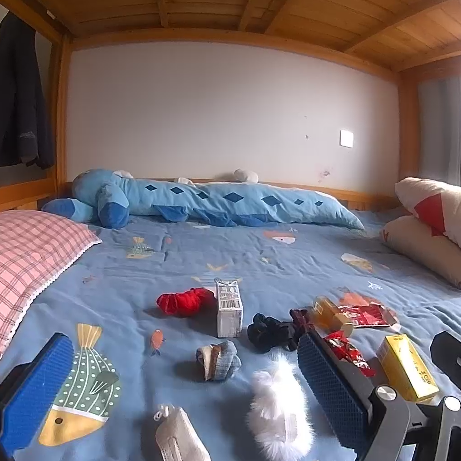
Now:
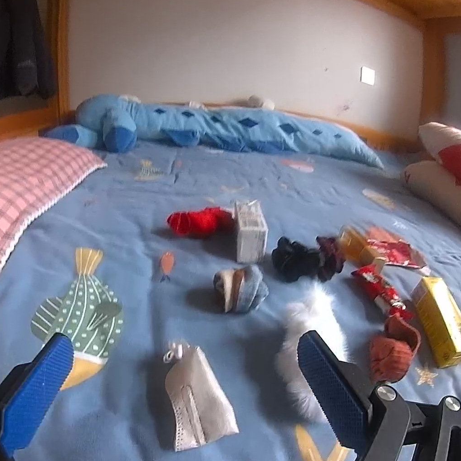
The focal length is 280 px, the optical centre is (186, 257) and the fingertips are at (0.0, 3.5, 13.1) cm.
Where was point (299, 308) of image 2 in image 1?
[264, 376]
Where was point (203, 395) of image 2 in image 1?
[186, 445]
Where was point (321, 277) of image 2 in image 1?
[291, 347]
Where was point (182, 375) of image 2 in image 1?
[169, 429]
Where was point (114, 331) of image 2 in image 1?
[113, 396]
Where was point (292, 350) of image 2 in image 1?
[258, 409]
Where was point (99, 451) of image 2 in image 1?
out of view
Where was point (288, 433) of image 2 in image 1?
out of view
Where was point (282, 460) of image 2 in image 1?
out of view
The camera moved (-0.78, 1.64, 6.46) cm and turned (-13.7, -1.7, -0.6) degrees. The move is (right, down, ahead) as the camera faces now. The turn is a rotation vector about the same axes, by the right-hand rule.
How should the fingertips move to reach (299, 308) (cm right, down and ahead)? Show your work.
Same point in image 1: (264, 376)
Lens distortion: significant, but it mostly cancels in the depth
Without the rotation = (264, 376) rotated by (13.7, 1.7, 0.6) degrees = (267, 304)
Shift in x = 267 − 299 = -32 px
Pixels from centre = 267 − 186 = 81 px
Depth = (focal length × move right − pixels from centre × move ahead) ÷ shift = (280 × (-0.78) − 81 × 6.46) ÷ (-32) = (-218.4 − 523.26) ÷ (-32) = -741.66 ÷ (-32) = 23.2 cm
Right of the camera ≈ 10.1 cm
Down from the camera ≈ 4.6 cm
Offset = (right, down, depth) − fingertips = (10.1, 4.6, 23.2) − (0.0, 3.5, 13.1) = (10.1, 1.1, 10.1) cm
Is that point where the fingertips would close? no
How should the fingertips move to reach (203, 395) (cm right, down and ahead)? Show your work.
Same point in image 1: (186, 445)
Lens distortion: too large to triangulate
Depth ≈ 18.9 cm
Right of the camera ≈ 1.3 cm
Down from the camera ≈ 10.3 cm
Offset = (right, down, depth) − fingertips = (1.3, 10.3, 18.9) − (0.0, 3.5, 13.1) = (1.3, 6.8, 5.8) cm
Is that point where the fingertips would close? no
